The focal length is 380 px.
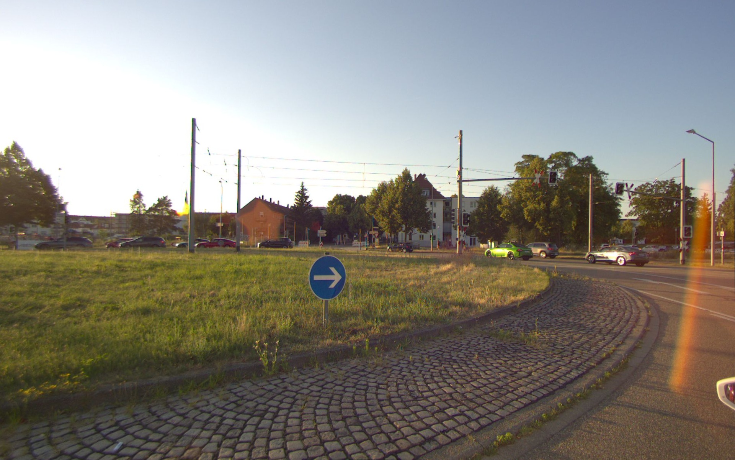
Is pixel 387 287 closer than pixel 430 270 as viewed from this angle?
Yes

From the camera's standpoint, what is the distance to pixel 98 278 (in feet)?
28.2

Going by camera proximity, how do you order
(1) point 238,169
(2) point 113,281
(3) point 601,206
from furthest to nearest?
(3) point 601,206 → (1) point 238,169 → (2) point 113,281

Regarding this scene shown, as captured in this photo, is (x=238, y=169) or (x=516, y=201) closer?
(x=238, y=169)

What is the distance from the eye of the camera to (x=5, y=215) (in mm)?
56336

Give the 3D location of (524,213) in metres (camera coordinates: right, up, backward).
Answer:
(18.17, 2.20, -44.37)

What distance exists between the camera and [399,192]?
5613 centimetres

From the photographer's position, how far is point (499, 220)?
2348 inches

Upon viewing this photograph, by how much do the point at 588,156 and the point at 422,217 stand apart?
77.6ft

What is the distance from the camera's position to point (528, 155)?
52272 mm

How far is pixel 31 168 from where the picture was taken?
2225 inches

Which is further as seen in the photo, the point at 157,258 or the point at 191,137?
the point at 191,137

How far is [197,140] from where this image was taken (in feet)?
83.5

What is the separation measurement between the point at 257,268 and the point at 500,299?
7001 mm

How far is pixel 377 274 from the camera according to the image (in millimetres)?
11045

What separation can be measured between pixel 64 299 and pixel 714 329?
1072 centimetres

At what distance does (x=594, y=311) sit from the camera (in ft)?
23.5

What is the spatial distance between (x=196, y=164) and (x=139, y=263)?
49.3ft

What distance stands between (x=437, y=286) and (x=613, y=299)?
3.97m

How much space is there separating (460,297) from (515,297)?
1.42 m

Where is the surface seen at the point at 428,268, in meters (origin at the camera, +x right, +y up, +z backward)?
(2.10, -1.25, -13.62)

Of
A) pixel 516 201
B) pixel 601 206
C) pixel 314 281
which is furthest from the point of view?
pixel 601 206

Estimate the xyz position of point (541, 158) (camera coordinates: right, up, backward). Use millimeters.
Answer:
(22927, 9480, -50354)
